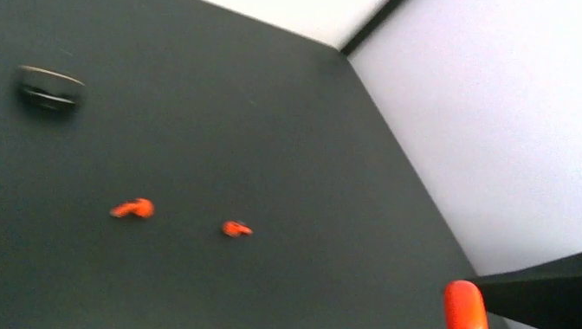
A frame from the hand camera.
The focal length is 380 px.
Q1. Estimate the distance from the camera to the spot at 212,121.
A. 30.1 inches B. 48.1 inches C. 18.8 inches
A1. C.

Q2. Guess how far the spot at 326,149 is from the lens.
A. 47.8 inches B. 24.2 inches C. 12.3 inches
A2. B.

Q3. What distance is the spot at 167,312 from the camera at?
A. 2.8 inches B. 12.0 inches C. 5.8 inches D. 1.3 inches
A3. B.

